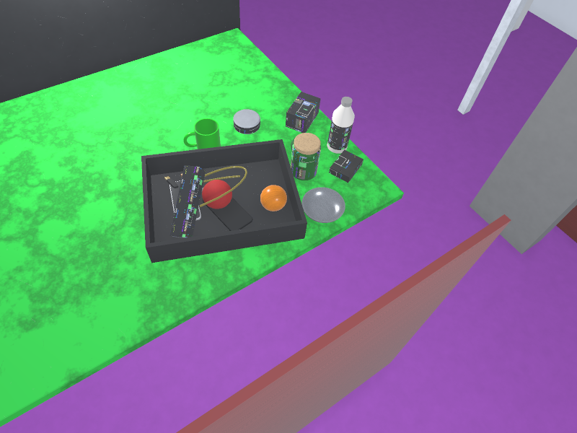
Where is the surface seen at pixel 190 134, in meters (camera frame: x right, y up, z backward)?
(-0.287, 0.238, -1.268)

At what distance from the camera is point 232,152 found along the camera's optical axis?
1257 millimetres

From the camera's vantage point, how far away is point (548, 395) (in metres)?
1.876

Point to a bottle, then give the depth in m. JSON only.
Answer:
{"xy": [341, 126], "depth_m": 1.266}

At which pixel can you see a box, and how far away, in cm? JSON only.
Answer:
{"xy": [345, 166], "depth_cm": 129.2}

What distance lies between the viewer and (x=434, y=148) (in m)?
2.691

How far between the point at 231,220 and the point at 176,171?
242 millimetres

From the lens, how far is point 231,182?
4.141 ft

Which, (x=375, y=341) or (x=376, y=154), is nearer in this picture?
(x=375, y=341)

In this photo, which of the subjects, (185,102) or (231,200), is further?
(185,102)

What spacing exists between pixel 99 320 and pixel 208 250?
298 millimetres

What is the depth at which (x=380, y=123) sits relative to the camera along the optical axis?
2.789 metres

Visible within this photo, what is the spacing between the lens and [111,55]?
1495 millimetres

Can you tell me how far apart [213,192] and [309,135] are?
12.36 inches

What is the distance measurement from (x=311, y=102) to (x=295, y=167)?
0.887 feet

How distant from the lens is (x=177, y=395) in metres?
1.786

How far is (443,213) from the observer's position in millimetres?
2406

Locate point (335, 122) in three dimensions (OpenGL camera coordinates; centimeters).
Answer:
(13.7, 27.4, -126.5)

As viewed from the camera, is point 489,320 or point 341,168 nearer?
point 341,168

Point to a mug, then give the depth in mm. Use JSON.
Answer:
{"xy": [205, 129], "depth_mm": 1325}
